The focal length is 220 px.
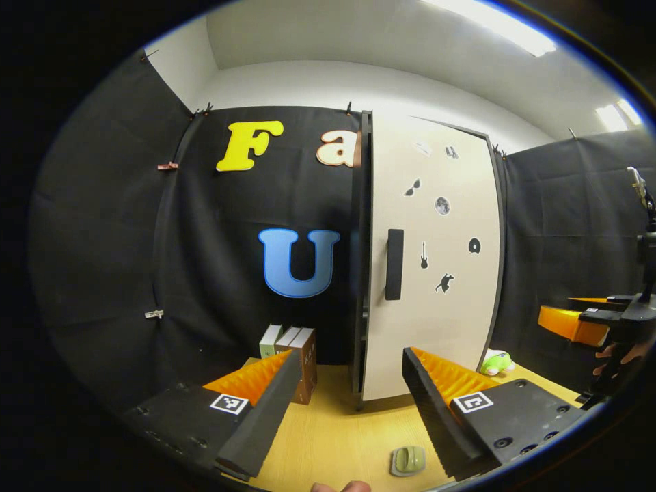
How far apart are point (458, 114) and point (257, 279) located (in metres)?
1.621

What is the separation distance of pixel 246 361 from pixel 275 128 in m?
1.261

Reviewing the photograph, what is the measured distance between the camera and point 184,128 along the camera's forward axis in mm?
780

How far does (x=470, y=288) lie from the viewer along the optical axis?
0.417m

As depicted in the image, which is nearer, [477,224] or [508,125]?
[477,224]

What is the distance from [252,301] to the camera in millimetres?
857

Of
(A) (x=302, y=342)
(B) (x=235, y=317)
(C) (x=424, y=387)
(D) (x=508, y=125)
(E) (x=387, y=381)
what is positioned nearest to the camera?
(C) (x=424, y=387)

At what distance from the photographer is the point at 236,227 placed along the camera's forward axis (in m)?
0.861

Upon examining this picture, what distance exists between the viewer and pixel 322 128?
3.100 feet

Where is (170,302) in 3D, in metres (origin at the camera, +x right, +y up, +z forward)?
(-0.668, -0.259, 0.714)

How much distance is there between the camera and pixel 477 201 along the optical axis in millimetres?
428

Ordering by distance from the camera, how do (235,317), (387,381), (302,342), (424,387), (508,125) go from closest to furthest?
(424,387) → (387,381) → (302,342) → (235,317) → (508,125)

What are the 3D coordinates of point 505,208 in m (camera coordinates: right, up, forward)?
(1.057, 0.270, 0.980)

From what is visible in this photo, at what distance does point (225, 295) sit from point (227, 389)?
84.1 centimetres

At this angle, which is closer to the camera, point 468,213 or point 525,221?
point 468,213

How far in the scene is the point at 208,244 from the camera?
0.808 metres

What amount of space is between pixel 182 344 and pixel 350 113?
150.8 centimetres

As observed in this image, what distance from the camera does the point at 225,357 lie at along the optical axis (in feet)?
2.602

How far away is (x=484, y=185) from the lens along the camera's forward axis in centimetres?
43.3

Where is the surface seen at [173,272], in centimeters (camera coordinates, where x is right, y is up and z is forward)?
(-64.6, -11.8, 74.1)

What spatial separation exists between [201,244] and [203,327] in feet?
1.319

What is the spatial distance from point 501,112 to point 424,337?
2027 millimetres

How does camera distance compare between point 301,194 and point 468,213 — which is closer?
point 468,213
